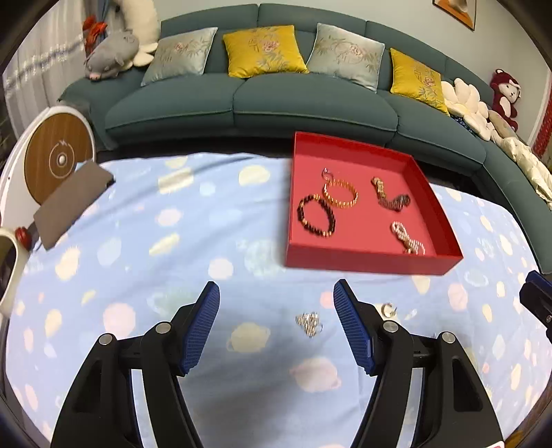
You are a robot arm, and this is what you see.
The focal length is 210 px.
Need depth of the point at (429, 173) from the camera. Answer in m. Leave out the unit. 1.087
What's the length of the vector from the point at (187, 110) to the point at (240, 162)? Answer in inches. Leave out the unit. 23.6
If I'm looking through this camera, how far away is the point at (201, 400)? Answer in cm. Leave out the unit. 14.3
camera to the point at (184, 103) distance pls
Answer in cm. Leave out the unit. 70.4
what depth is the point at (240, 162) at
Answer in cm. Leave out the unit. 35.6
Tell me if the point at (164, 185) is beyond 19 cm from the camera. yes
